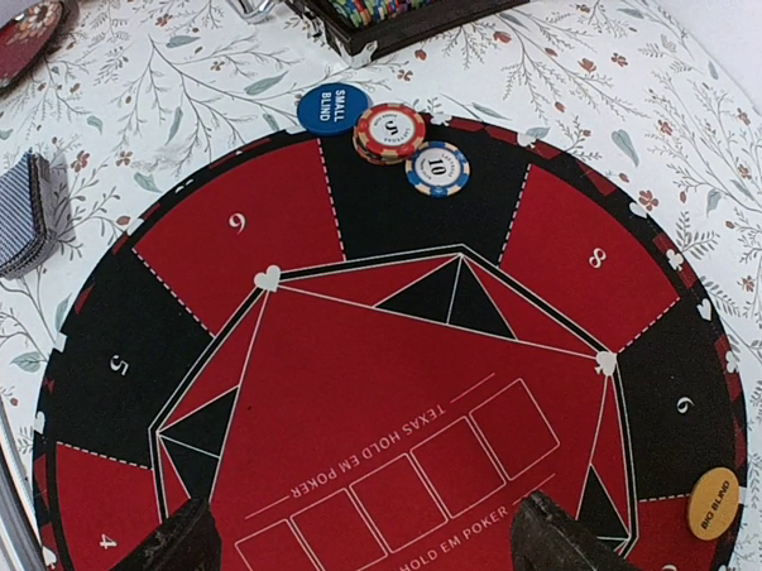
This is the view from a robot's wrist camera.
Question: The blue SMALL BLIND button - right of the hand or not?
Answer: Nope.

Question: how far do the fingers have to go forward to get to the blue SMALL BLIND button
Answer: Approx. 23.6cm.

